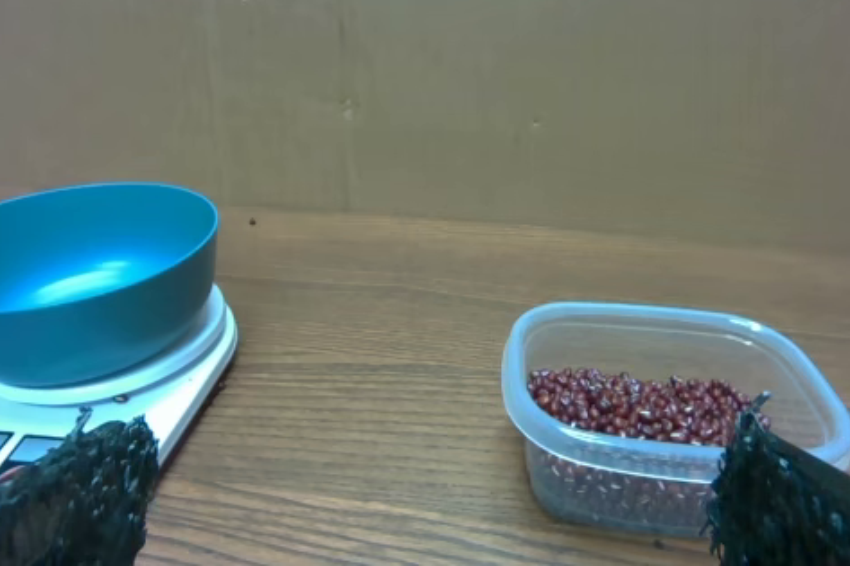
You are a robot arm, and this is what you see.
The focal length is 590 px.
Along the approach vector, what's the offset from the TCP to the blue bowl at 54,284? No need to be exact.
27 centimeters.
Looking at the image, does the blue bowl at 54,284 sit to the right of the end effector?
No.
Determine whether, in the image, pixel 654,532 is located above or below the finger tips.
Below.
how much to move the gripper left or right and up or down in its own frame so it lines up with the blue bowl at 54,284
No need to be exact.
27 centimeters to the left and 12 centimeters down.
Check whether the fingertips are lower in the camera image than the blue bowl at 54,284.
Yes.
